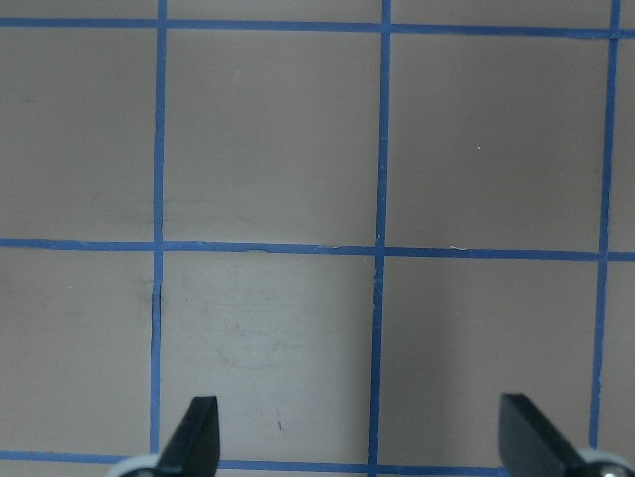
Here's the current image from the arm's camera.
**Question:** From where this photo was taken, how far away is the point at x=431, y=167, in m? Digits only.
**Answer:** 0.494

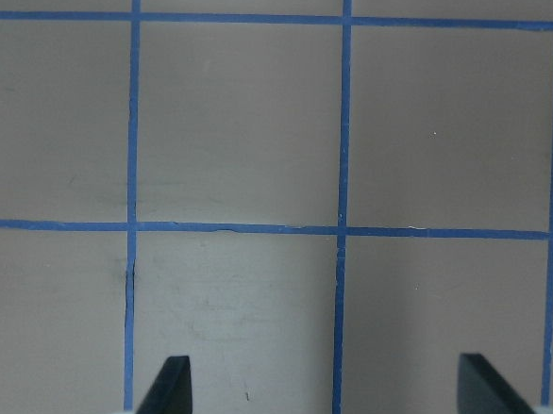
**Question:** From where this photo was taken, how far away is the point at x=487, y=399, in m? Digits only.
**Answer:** 0.122

